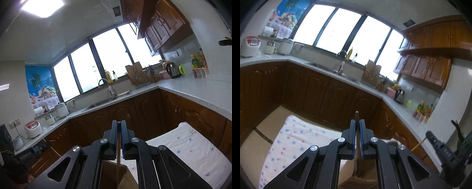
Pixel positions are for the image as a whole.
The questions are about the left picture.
(1) What depth does the camera see point <70, 57> at? Round it.
Solution: 1.8 m.
(2) If you stretched a string from point <100, 84> straight to point <97, 117>, how long would it be? Round it.
Solution: 0.8 m.
(3) need distance point <70, 57> to point <188, 108>
Round it.
Solution: 2.4 m.
(4) So how far away from us is point <188, 108> in this picture? Round it.
Solution: 0.4 m.
(5) Based on this photo, what's the distance between point <147, 71> and point <111, 52>? Round it.
Solution: 0.9 m.
